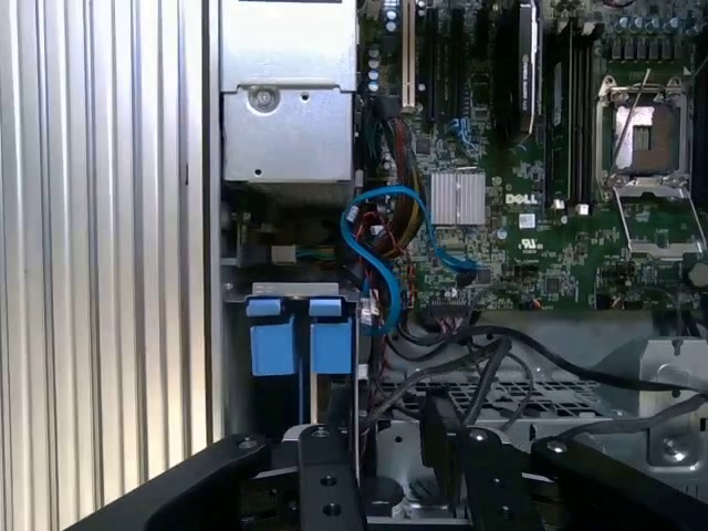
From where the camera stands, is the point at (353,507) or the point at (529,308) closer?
The point at (353,507)
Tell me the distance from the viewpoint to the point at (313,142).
21.3 cm
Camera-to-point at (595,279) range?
37.0 cm
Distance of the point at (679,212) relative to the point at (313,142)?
33.5 cm
